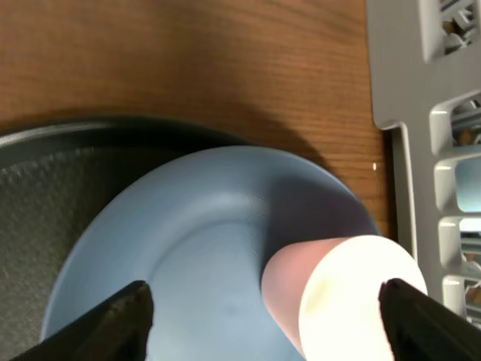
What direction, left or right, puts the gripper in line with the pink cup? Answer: Looks like right.
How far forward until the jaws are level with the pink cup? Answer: 4.8cm along the approach axis.
